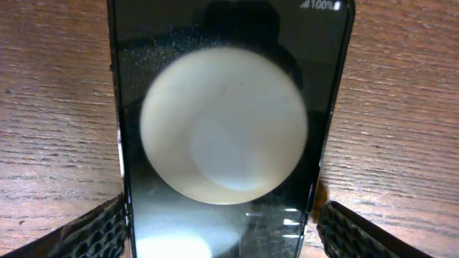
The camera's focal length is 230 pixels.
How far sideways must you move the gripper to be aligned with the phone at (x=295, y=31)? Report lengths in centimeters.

Right: 2.2 centimeters.

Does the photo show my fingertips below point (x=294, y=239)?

No.

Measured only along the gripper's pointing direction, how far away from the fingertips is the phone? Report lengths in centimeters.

0.8 centimeters.

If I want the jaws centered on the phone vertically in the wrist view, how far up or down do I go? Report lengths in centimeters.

Up: 6.8 centimeters.

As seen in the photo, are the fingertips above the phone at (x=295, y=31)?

No.

